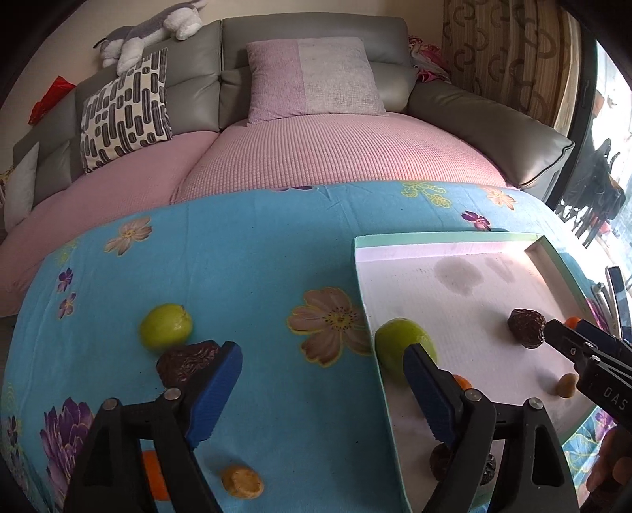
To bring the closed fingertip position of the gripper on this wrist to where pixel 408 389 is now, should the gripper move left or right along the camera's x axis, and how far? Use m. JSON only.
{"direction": "right", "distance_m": 0.064}

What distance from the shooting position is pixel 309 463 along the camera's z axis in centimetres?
12.3

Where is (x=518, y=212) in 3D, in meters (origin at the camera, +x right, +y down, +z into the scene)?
(0.347, -0.115, 0.307)

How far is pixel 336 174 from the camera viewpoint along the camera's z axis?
37.3 centimetres

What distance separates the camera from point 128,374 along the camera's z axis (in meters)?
0.15

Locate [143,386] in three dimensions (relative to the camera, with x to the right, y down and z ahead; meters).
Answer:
(-0.147, 0.090, 0.147)

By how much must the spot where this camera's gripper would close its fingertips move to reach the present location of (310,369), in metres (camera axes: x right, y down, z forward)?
(-0.007, 0.032, 0.038)

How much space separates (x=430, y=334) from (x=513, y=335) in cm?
9.6

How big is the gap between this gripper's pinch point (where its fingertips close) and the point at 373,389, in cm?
6.5

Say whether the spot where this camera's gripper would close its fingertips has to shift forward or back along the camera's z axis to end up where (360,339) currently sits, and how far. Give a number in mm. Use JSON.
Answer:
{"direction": "forward", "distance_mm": 54}

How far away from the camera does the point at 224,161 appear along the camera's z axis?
0.40 m

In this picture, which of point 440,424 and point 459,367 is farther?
point 459,367

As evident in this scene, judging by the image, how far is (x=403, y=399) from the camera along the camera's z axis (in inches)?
5.87

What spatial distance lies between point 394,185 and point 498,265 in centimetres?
18.6

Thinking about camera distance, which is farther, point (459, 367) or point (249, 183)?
point (249, 183)

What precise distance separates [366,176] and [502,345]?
0.33m

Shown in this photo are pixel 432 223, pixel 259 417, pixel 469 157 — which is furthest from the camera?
pixel 469 157

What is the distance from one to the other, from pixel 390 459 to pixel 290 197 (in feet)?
0.98

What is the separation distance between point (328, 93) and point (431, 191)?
457 mm

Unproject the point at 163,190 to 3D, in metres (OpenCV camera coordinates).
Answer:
(-0.316, -0.177, 0.390)

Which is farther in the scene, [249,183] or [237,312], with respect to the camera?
[249,183]

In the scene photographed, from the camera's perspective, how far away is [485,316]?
0.19 meters

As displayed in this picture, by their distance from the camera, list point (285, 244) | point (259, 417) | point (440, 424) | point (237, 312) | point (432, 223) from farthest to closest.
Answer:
point (432, 223)
point (285, 244)
point (237, 312)
point (259, 417)
point (440, 424)

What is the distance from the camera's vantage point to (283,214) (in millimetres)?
279

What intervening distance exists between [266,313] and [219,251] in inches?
3.72

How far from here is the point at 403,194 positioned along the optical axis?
310mm

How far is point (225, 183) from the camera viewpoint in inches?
14.42
